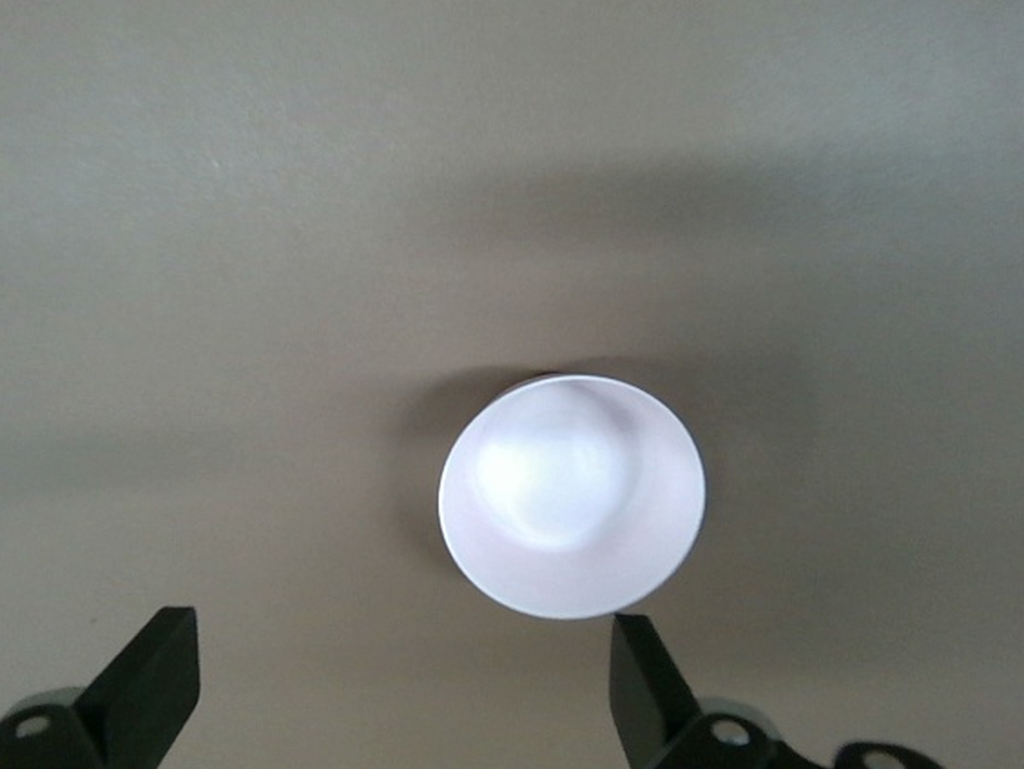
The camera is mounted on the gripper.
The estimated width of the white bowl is 12.2 cm.
